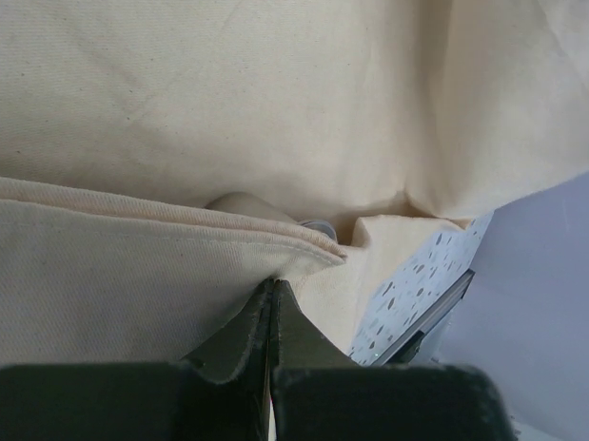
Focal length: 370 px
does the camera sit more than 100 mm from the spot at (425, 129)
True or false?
true

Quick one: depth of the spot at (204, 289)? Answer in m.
roughly 0.124 m

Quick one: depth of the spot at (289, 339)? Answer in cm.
roughly 8.5 cm

